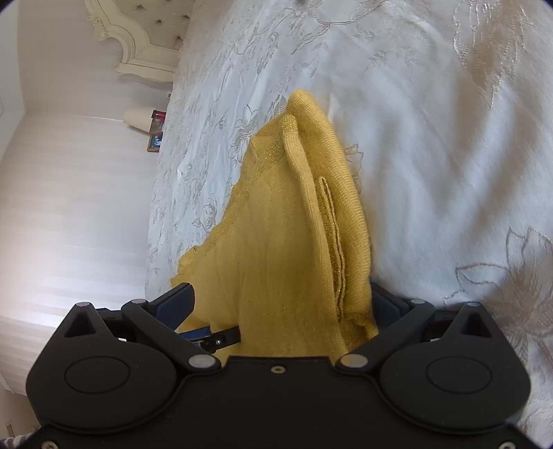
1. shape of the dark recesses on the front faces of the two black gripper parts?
oval
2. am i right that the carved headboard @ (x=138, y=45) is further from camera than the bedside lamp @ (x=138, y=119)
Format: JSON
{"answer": false}
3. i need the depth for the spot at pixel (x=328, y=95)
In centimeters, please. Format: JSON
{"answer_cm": 14.9}
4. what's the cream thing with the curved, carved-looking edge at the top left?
It looks like the headboard of a bed.
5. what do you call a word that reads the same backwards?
a palindrome
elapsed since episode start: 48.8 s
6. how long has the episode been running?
It has been running for 48.8 s.
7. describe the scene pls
A mustard-yellow piece of cloth lies folded on a pale bedspread with a floral pattern. Black gripper parts show along the bottom edge, and the view is tilted so a white wall and a cream headboard appear at the left and top left.
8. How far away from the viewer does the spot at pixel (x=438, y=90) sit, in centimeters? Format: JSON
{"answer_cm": 8.4}
